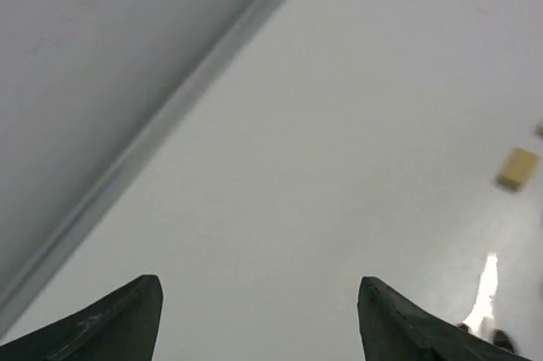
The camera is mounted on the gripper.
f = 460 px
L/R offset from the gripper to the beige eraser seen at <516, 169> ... Right 8.4 inches
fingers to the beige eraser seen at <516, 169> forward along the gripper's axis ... 8.3 inches
